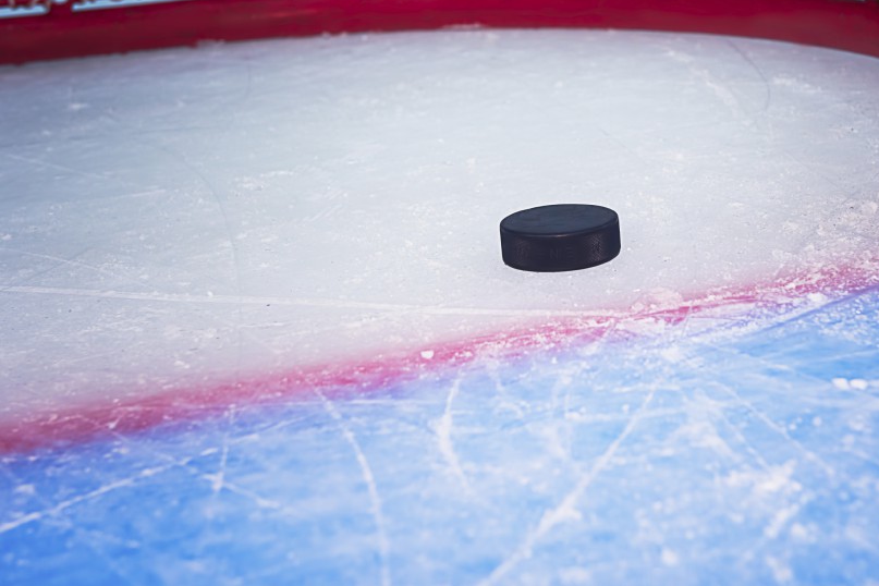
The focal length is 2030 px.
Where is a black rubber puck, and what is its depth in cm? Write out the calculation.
Location: (560, 237)
Opposite edges: (500, 242), (619, 232)
Size in the image = sqrt((619 - 500)^2 + (242 - 232)^2) = 119 px
True size ≈ 7.6 cm
Depth = focal length * true size / size in the image = 2030 * 7.6 / 119 = 129.6 cm
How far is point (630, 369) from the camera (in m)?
1.14
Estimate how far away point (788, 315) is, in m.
1.19
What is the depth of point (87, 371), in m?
1.19
